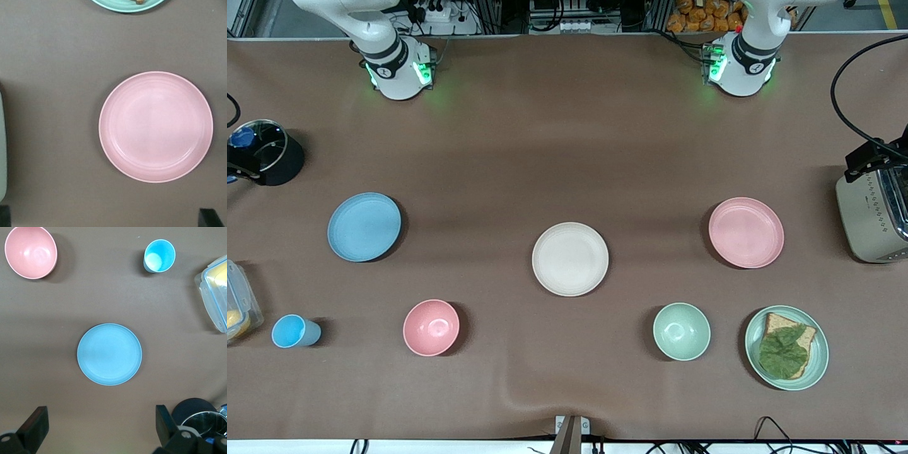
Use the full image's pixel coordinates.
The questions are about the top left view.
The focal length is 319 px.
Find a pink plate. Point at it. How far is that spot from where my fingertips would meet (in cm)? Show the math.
Where the fingertips would meet: at (105, 225), depth ≈ 16.4 cm
Pink plate: at (155, 126), depth ≈ 57.4 cm
Ahead = object depth − fingertip depth = 57.4 − 16.4 = 41.0 cm
Right of the fingertips ≈ 6.4 cm
Down from the fingertips ≈ -2.4 cm
Total distance = √(ahead² + right² + down²) = √(41.0² + 6.4² + (-2.4)²) = 41.6 cm
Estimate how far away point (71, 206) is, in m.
0.61
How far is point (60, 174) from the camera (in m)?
0.60
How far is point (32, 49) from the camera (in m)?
0.56
